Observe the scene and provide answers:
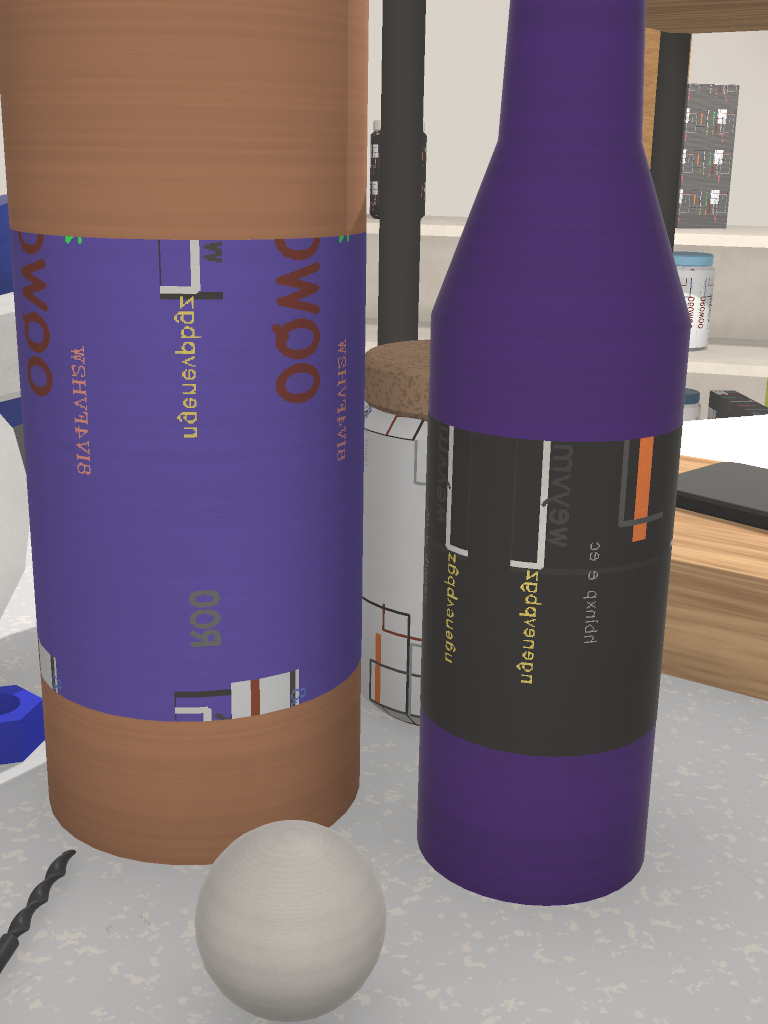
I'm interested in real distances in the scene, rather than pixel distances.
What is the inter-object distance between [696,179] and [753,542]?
127.7cm

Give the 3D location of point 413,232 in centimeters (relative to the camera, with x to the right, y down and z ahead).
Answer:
(1.1, -10.2, 44.2)

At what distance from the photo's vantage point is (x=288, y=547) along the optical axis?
29.2cm

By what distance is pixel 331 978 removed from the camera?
0.24 metres

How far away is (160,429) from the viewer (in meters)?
0.28

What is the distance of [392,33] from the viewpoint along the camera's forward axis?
423 millimetres

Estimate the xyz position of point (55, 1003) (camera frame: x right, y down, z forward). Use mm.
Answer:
(-70, 104, 257)

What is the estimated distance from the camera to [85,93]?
0.26m

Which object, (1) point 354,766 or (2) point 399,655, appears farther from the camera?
(2) point 399,655

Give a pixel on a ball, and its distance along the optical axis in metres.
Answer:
(290,921), 0.234 metres

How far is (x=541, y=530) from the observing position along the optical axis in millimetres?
266

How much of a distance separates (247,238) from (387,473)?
0.11 meters

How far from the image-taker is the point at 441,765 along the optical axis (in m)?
0.30

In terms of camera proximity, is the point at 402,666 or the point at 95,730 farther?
the point at 402,666

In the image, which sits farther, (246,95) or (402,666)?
(402,666)

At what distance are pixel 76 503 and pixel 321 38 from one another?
12.0 cm

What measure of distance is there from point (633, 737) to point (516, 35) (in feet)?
0.53

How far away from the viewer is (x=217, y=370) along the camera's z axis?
10.73 inches
